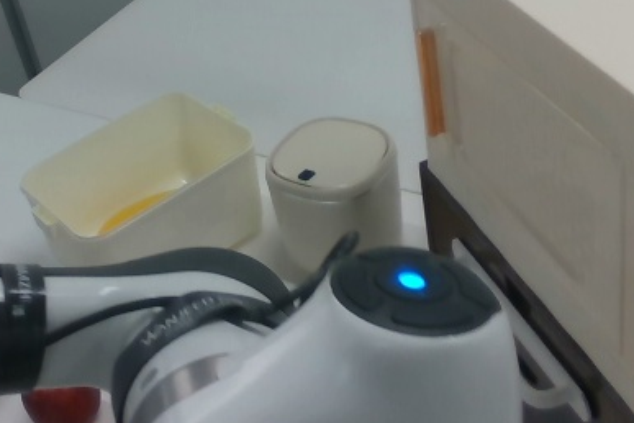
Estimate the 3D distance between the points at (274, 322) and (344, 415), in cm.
8.6
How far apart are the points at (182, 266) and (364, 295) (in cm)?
12.5
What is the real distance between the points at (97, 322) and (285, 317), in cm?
9.5
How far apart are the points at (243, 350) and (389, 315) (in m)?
0.077
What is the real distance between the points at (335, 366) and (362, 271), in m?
0.046
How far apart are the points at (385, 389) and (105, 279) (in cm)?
16.9
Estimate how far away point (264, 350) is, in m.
0.426
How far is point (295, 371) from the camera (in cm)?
40.9
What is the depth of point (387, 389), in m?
0.398
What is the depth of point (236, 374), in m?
0.423
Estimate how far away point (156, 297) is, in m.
0.495
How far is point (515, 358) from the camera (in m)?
0.420
